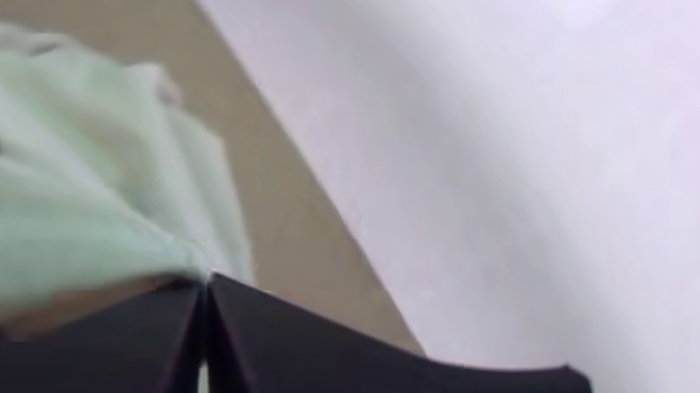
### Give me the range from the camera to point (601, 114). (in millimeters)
That's 444mm.

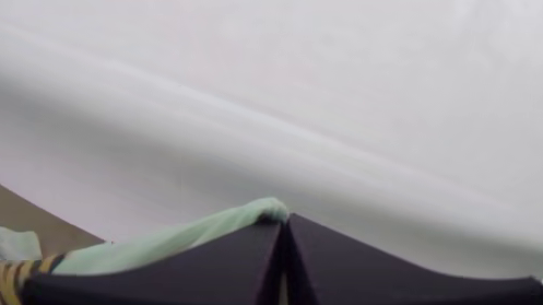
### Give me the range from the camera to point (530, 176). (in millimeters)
That's 472mm.

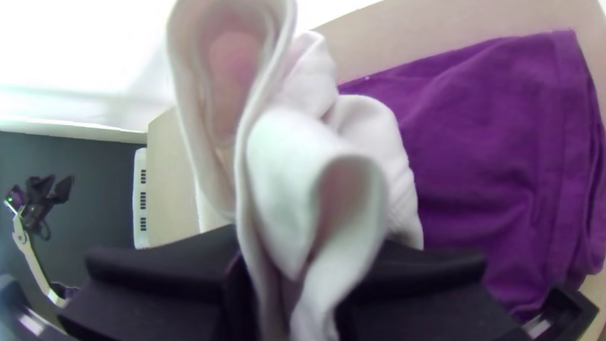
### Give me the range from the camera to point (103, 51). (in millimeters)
That's 385mm.

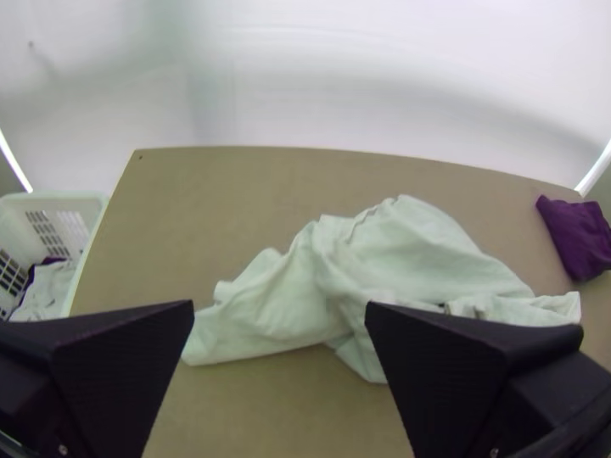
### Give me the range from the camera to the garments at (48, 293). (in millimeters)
That's 478mm.

